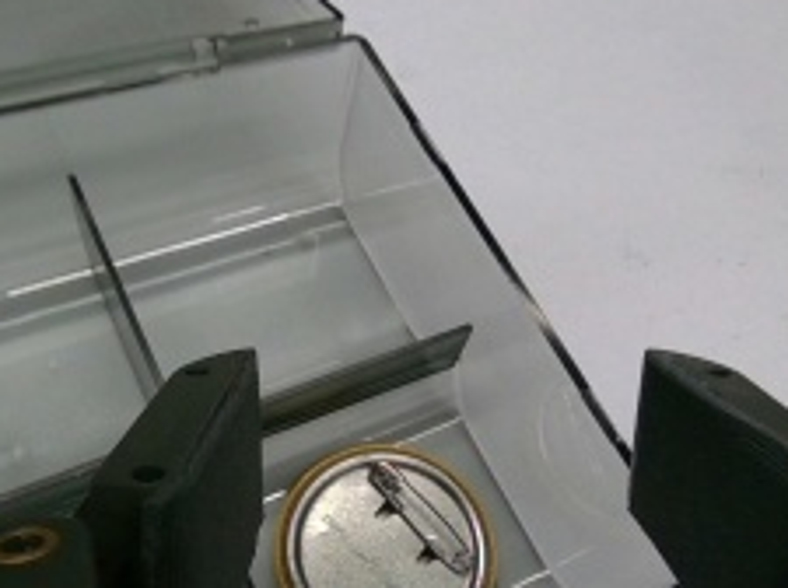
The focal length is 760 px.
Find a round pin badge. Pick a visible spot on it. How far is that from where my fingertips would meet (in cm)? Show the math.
Where the fingertips would meet: at (467, 416), depth ≈ 11.2 cm
Round pin badge: at (386, 551), depth ≈ 15.3 cm
Ahead = object depth - fingertip depth = 15.3 - 11.2 = 4.1 cm
Right of the fingertips ≈ -1.2 cm
Down from the fingertips ≈ 2.8 cm
Total distance = √(ahead² + right² + down²) = √(4.1² + (-1.2)² + 2.8²) = 5.1 cm
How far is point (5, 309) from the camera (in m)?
0.159
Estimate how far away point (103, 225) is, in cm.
17.2
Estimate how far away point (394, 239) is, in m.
0.168
